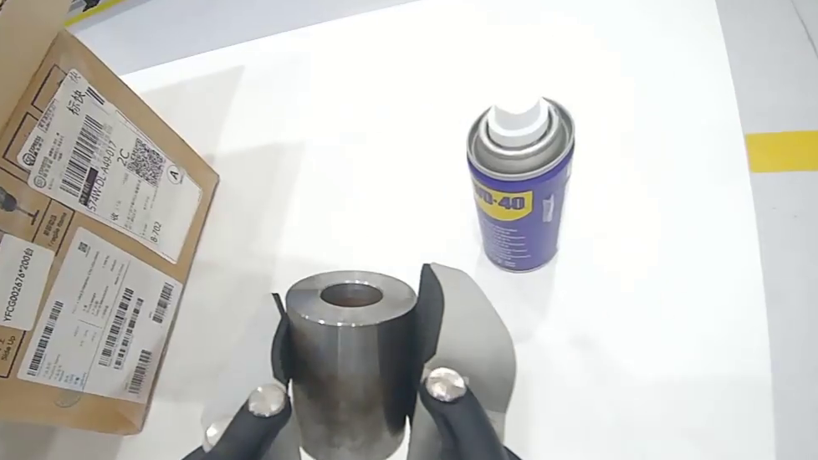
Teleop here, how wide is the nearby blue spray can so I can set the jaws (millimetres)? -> 42
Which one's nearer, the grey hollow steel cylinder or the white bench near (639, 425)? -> grey hollow steel cylinder
